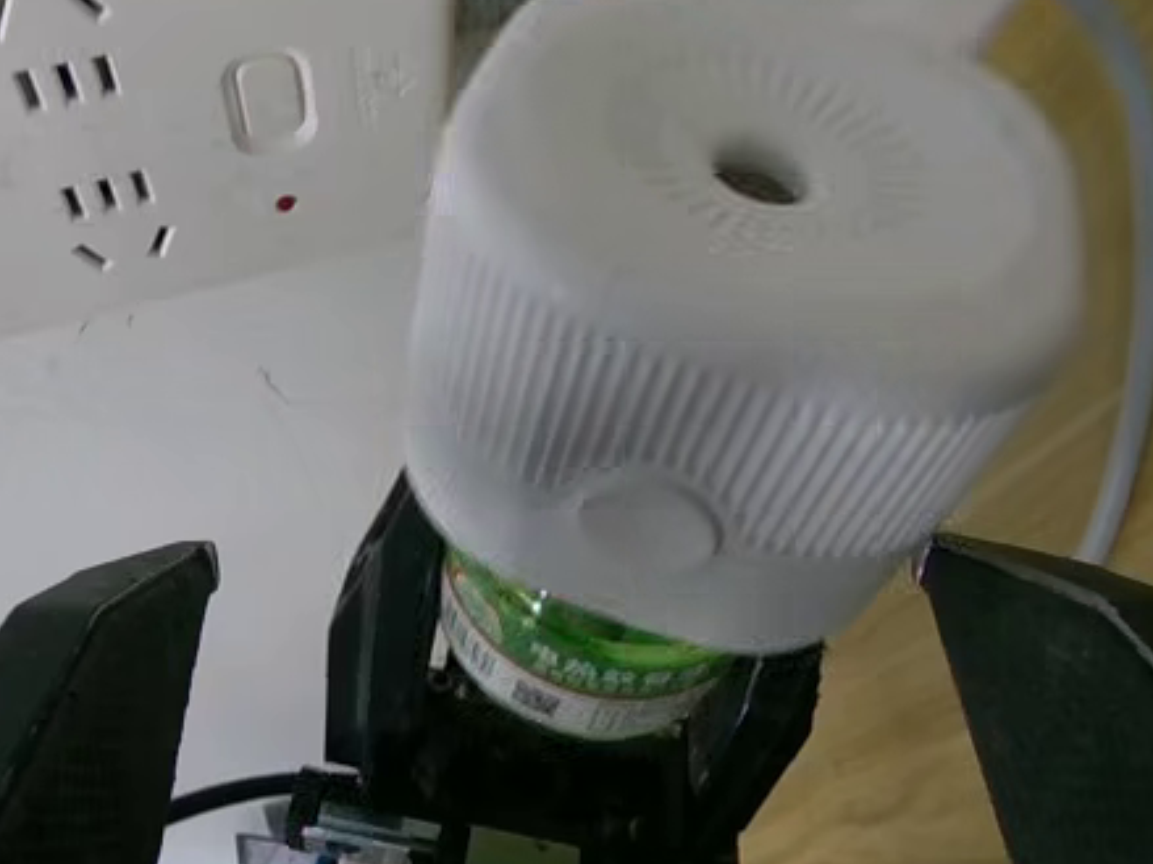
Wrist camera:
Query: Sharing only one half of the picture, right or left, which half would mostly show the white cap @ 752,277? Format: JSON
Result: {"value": "right"}
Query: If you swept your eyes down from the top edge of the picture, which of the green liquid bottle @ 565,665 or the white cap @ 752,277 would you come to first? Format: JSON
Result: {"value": "the white cap"}
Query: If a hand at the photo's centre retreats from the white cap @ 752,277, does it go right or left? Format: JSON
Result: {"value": "left"}
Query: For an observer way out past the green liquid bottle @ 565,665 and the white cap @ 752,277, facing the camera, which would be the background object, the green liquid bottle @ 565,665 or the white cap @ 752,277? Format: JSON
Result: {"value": "the white cap"}
